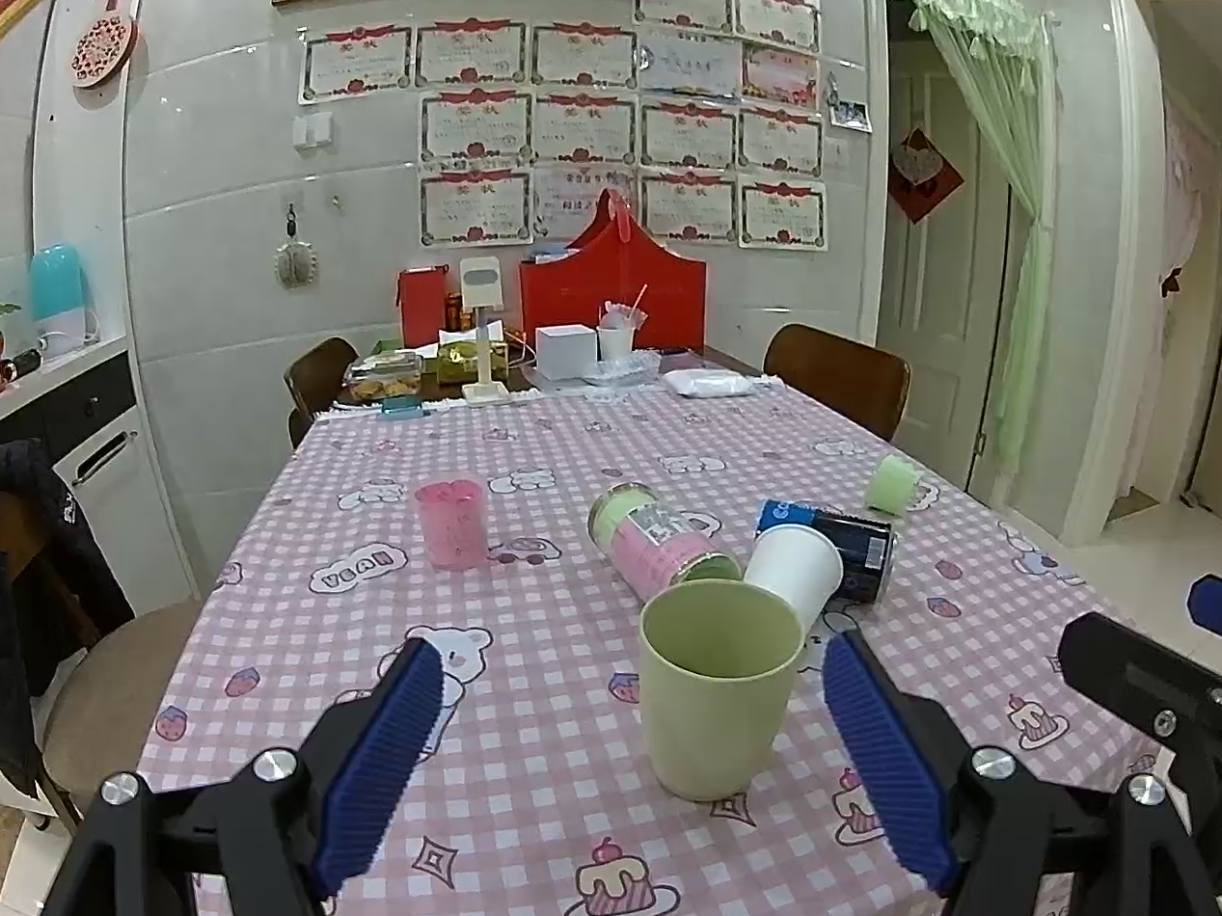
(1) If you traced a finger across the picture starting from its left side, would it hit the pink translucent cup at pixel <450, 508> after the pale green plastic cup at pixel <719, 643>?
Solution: no
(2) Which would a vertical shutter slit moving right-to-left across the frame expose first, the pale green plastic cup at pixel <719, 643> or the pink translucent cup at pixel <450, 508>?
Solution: the pale green plastic cup
